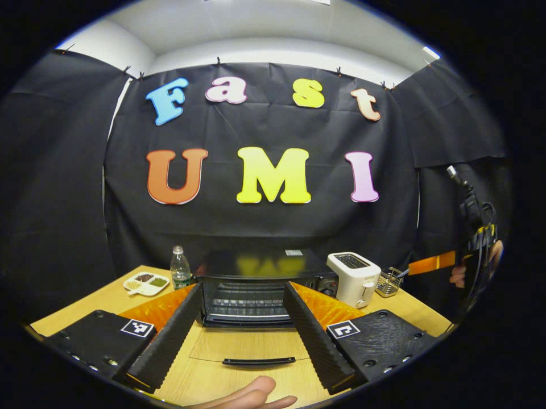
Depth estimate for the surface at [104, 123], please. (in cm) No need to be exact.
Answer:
Roughly 54 cm.
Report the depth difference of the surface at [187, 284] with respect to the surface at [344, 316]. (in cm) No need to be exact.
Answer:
Roughly 35 cm.
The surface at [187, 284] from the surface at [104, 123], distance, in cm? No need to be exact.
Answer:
Roughly 99 cm.
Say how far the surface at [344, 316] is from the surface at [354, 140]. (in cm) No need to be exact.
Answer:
Roughly 95 cm.
